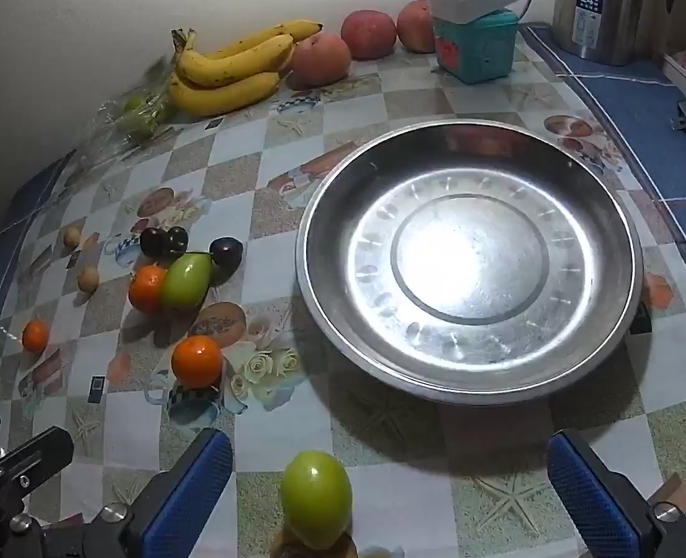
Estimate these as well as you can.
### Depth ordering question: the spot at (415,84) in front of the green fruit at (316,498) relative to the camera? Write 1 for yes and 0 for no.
0

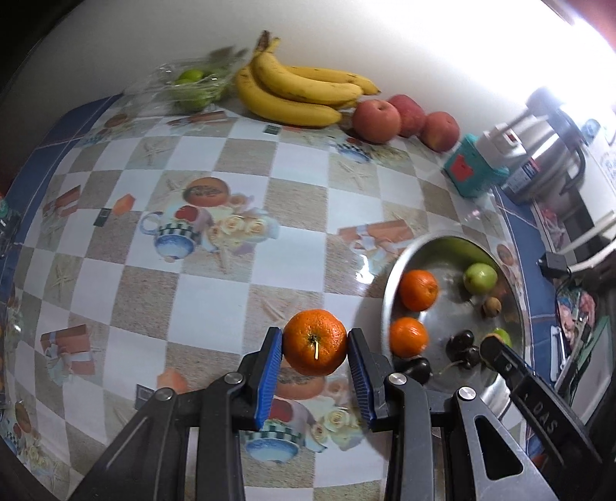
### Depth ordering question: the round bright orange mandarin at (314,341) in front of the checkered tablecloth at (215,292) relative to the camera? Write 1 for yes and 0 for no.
1

